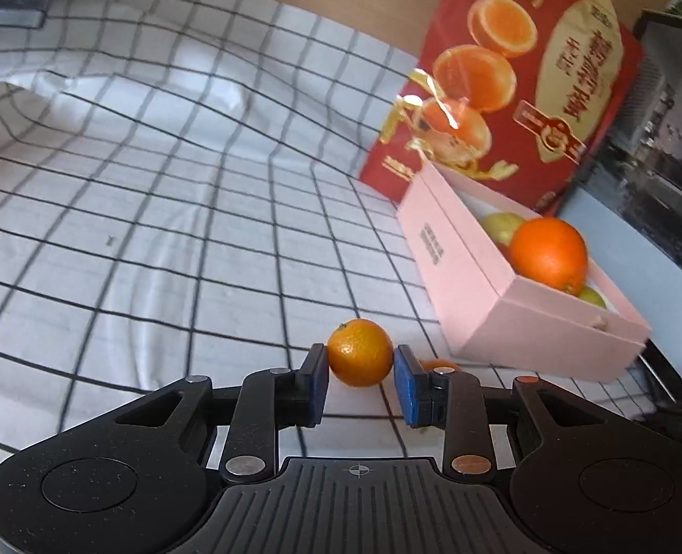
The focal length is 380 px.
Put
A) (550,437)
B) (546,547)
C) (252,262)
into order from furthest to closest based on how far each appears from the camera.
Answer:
(252,262) → (550,437) → (546,547)

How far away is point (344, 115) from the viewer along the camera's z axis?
433mm

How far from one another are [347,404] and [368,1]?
420 mm

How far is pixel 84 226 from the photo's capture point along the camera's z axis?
0.610ft

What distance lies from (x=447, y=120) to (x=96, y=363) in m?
0.376

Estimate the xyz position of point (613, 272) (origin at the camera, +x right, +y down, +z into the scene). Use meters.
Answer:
(0.326, -0.002, 0.376)

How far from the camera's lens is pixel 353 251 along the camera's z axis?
29.1 centimetres

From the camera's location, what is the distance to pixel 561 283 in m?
0.256

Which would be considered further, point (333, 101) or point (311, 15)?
point (333, 101)

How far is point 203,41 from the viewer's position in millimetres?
316

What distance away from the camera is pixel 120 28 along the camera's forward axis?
0.280 meters

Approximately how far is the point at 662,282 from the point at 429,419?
0.386 metres

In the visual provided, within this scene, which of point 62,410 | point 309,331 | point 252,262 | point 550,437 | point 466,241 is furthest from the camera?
point 466,241

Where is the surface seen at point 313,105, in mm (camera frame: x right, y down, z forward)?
(-31, -188, 394)

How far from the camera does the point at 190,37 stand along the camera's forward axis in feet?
1.011

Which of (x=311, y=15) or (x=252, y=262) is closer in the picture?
(x=252, y=262)

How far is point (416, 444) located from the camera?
0.166 meters

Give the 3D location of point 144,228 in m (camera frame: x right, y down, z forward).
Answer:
(-0.120, -0.028, 0.210)

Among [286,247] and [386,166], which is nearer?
[286,247]

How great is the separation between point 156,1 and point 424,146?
1.150 ft

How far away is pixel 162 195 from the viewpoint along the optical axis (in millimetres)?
247

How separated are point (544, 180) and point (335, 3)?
31.9 cm

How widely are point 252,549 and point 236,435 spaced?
0.097 feet
